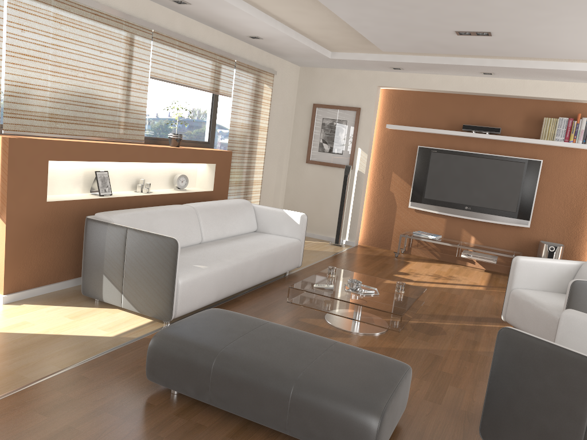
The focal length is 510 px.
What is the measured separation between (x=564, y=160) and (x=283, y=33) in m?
3.90

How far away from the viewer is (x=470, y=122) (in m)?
6.87

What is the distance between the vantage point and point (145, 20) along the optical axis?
456 centimetres

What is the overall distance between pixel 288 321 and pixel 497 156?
13.5 feet

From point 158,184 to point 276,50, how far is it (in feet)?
7.79

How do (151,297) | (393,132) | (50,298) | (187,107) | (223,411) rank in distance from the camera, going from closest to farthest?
(223,411), (151,297), (50,298), (187,107), (393,132)

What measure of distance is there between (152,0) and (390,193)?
4.22 meters

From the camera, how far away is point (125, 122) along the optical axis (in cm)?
458

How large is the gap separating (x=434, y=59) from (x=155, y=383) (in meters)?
4.88

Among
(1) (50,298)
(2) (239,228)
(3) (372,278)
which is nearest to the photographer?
(1) (50,298)

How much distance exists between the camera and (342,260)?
6415 mm

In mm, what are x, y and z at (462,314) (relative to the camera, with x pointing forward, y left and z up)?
(4805, -1596, -891)

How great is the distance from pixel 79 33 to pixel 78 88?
421 mm

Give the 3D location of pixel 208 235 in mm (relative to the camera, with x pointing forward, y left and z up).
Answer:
(4828, 809, -150)

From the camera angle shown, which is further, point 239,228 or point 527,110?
point 527,110

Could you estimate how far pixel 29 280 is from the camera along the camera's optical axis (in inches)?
152

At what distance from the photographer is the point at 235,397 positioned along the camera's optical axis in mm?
2461

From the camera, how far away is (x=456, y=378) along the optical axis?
337 centimetres

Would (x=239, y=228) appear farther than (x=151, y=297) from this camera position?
Yes

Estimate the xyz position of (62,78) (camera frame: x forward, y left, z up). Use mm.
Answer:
(3917, 1778, 1093)

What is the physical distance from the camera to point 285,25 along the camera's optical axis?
5329 millimetres

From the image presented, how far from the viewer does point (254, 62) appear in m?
6.42

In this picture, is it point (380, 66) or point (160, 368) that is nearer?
point (160, 368)
